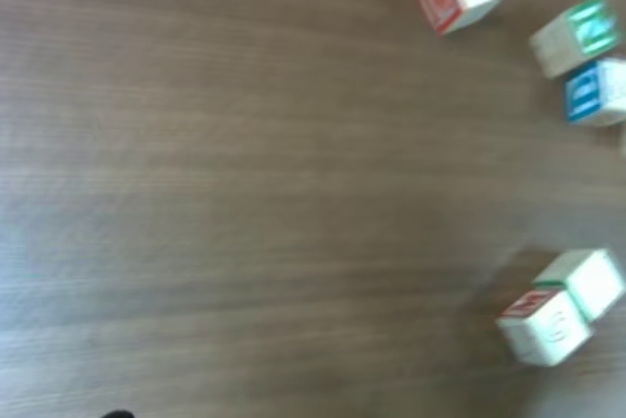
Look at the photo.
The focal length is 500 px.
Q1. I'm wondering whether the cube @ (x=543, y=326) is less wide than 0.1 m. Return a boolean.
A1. true

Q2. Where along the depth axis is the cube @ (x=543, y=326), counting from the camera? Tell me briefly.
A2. Roughly 0.259 m from the viewpoint.

